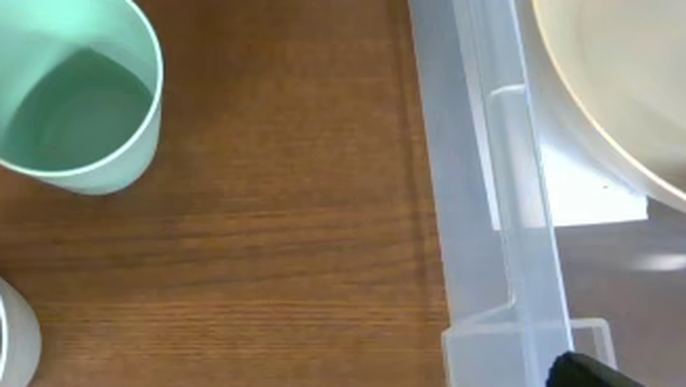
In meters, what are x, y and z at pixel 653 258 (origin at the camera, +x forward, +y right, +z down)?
(0.338, 0.138, 0.029)

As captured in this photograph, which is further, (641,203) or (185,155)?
(641,203)

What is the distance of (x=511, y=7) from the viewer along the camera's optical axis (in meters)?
0.20

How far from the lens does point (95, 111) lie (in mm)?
307

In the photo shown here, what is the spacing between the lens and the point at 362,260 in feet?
1.04

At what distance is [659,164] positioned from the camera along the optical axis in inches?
13.60

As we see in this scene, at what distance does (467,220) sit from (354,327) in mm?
68

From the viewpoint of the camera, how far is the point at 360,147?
0.33 meters

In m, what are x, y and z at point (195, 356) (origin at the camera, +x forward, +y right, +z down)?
(0.298, -0.066, 0.072)

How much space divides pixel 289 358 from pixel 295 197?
0.238ft

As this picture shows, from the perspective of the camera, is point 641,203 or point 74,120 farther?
point 641,203

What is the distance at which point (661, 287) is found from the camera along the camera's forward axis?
0.34 metres

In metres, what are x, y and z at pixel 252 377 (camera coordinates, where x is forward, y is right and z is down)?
(0.300, -0.041, 0.081)

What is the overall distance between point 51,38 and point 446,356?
0.22 metres

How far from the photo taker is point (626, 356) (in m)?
0.33

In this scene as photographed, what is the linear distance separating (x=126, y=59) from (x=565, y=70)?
0.21m

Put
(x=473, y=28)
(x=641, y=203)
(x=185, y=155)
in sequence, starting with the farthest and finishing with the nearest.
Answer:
1. (x=641, y=203)
2. (x=185, y=155)
3. (x=473, y=28)

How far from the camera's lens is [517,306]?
0.630 feet

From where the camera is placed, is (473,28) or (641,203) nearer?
(473,28)

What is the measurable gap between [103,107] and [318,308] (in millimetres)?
137

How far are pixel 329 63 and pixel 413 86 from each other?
0.04m

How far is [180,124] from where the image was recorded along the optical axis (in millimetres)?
320

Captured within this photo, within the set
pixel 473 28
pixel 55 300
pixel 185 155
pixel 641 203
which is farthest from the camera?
pixel 641 203
